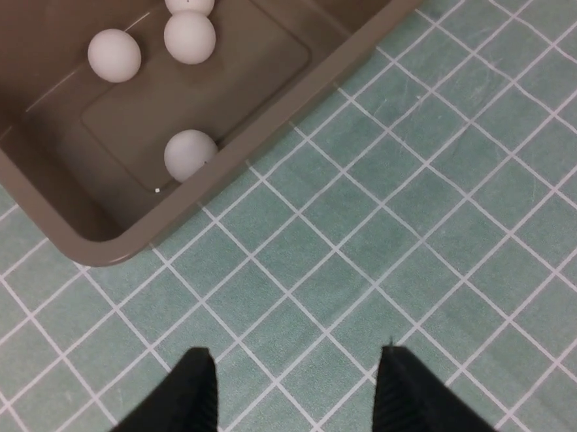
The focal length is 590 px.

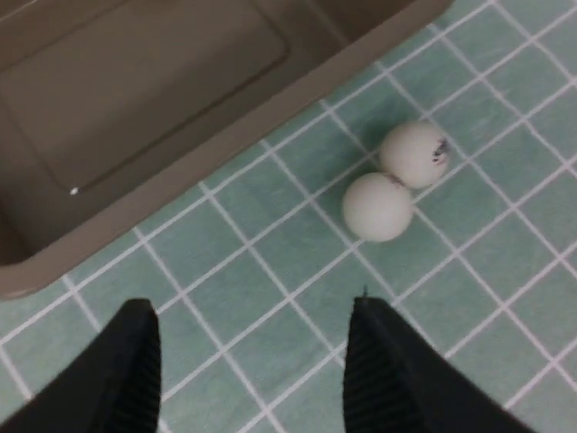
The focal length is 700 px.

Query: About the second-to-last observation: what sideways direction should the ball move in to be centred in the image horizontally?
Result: right
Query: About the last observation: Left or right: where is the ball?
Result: right
